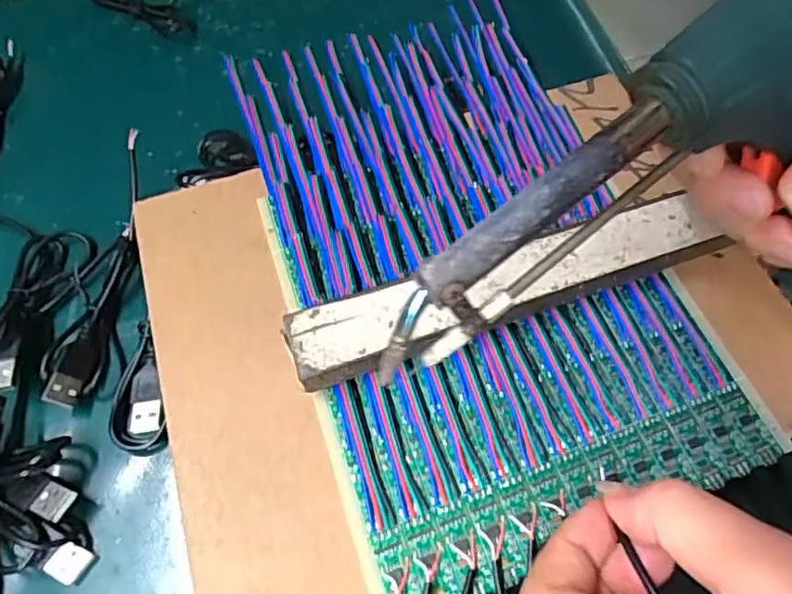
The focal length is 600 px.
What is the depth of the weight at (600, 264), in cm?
24.8
